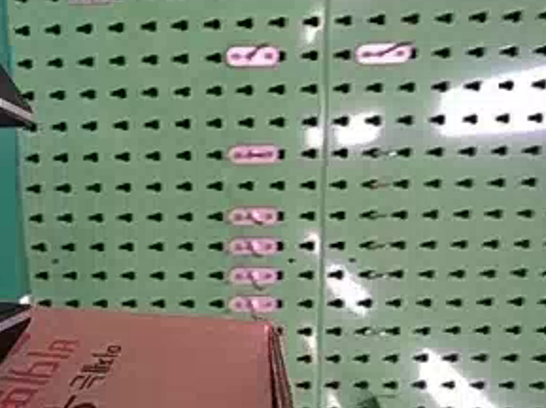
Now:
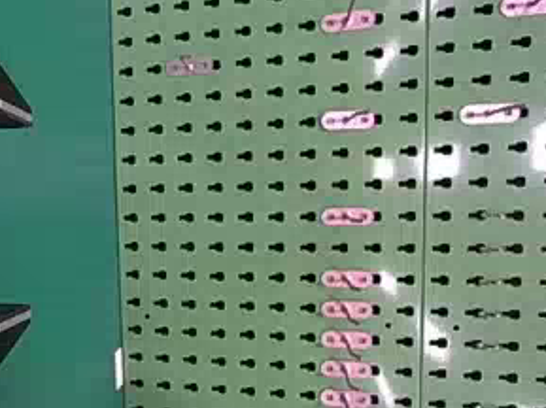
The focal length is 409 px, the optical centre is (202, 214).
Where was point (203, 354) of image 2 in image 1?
[111, 298]
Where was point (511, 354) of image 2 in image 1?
[397, 281]
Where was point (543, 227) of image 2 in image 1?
[427, 163]
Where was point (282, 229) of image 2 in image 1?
[189, 168]
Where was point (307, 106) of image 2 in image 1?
[212, 41]
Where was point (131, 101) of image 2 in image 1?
[27, 30]
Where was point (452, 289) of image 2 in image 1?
[348, 224]
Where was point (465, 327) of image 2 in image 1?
[359, 259]
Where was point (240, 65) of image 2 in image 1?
out of view
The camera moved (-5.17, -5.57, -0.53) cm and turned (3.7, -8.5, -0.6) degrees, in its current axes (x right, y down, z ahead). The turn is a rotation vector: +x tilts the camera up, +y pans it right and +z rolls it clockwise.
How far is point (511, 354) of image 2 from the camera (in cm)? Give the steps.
Same point in image 1: (397, 281)
Lens distortion: small
With the camera's turn undone = (397, 281) rotated by (-3.7, 8.5, 0.6) degrees = (480, 318)
Shift in y = 318 - 354 = -36 px
Pixels from centre = 318 - 214 = 104 px
Depth = (focal length * move down - pixels from centre * move ahead) / shift = (409 * (-5.57) - 104 * (-0.53)) / (-36) = (-2278.13 - (-55.12)) / (-36) = -2223.01 / (-36) = 61.8 cm
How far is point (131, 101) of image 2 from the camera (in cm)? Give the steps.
Same point in image 1: (27, 30)
Lens distortion: small
With the camera's turn undone = (27, 30) rotated by (-3.7, 8.5, 0.6) degrees = (100, 68)
Shift in y = 68 - 101 = -33 px
Pixels from centre = 68 - 214 = -146 px
Depth = (focal length * move down - pixels from centre * move ahead) / shift = (409 * (-5.57) - (-146) * (-0.53)) / (-33) = (-2278.13 - 77.38) / (-33) = -2355.51 / (-33) = 71.4 cm
